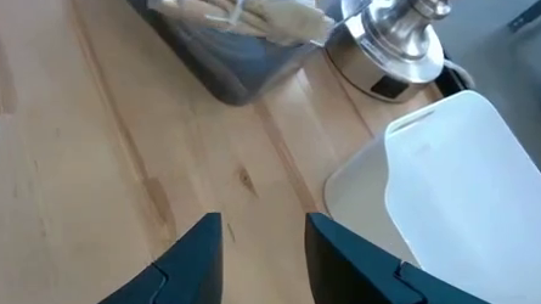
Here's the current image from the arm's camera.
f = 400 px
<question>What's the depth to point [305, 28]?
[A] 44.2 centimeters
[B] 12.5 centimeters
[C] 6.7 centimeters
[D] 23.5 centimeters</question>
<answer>D</answer>
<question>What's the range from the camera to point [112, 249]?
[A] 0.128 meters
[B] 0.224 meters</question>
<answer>B</answer>
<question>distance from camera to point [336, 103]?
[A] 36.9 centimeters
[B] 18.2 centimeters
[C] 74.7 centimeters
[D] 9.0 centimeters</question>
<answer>A</answer>
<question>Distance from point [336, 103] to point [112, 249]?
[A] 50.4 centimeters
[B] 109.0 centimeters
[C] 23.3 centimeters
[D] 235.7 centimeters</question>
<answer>C</answer>
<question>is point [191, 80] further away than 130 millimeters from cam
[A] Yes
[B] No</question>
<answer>A</answer>
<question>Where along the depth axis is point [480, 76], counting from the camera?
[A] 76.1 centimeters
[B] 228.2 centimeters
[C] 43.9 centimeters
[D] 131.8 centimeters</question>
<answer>B</answer>
